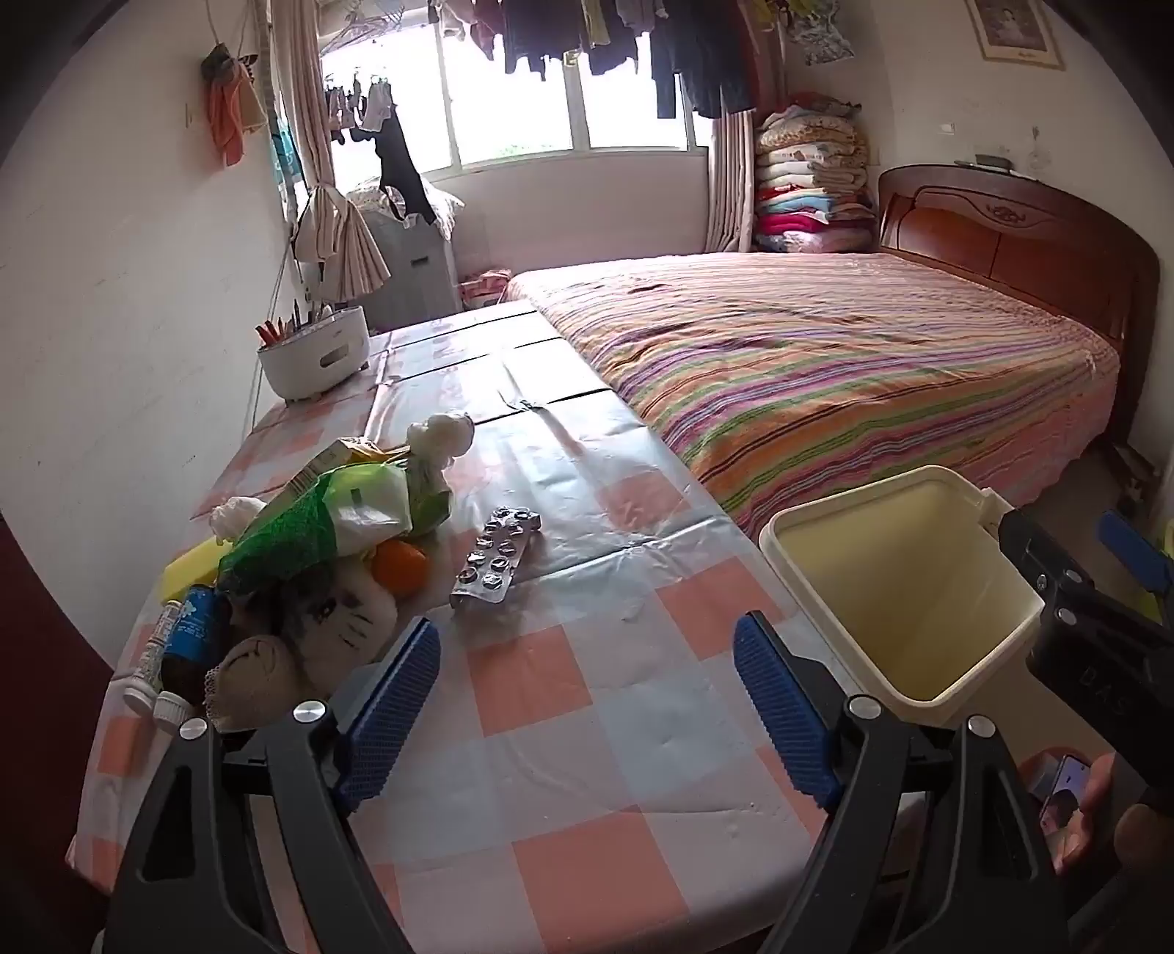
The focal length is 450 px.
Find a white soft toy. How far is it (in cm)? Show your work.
Location: (442, 439)
Edges: (412, 453), (473, 425)
Span in pixels = √((473 - 412)² + (453 - 425)²) = 67 px
Physical span ≈ 5.0 cm
Depth = focal length · physical span / span in pixels = 450 · 5.0 / 67 = 33.6 cm
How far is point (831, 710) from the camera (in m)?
0.073
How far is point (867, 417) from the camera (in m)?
0.413
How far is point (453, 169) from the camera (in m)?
2.026
